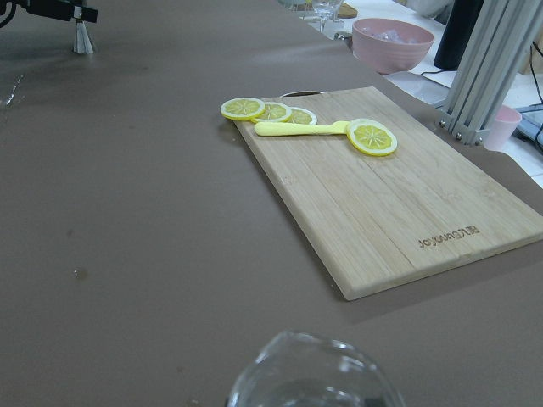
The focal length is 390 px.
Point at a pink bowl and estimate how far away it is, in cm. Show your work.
Pixel: (389, 57)
Endpoints: (352, 44), (428, 49)
Apparent size = √((428 - 352)² + (49 - 44)²) = 76 px
Real size ≈ 17.5 cm
Depth = focal length · real size / apparent size = 390 · 17.5 / 76 = 89.8 cm
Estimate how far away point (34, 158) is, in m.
0.43
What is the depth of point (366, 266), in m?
0.33
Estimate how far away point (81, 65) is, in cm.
62.7
